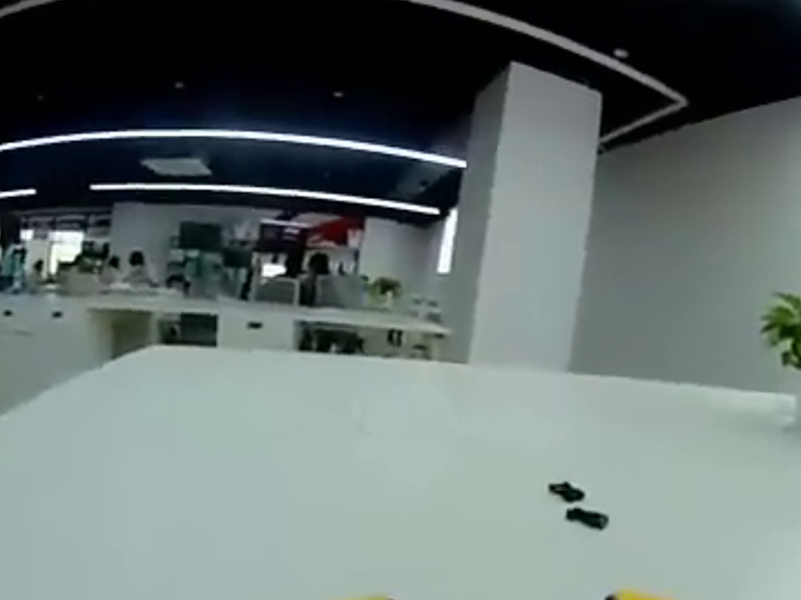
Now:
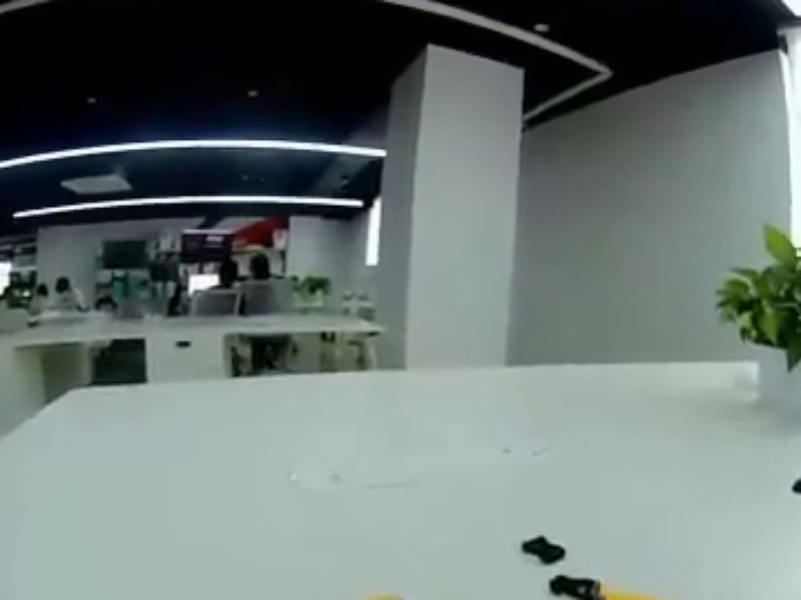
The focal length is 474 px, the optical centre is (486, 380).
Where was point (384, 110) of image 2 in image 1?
[466, 121]
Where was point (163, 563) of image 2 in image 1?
[248, 462]
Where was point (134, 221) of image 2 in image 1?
[211, 206]
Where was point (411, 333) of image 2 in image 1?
[476, 338]
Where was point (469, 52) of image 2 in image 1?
[551, 72]
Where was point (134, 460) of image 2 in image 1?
[221, 397]
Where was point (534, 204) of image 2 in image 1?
[605, 226]
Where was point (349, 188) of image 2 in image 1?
[426, 195]
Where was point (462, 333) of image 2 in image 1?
[526, 345]
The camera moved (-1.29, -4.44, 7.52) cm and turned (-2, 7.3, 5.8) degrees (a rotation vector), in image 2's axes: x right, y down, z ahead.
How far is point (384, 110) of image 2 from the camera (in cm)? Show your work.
Match in image 1: (466, 121)
Lens distortion: too large to triangulate
Estimated depth ~ 348.7 cm
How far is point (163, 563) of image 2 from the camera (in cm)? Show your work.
Match in image 1: (248, 462)
Lens distortion: too large to triangulate
Estimated depth ~ 23.7 cm
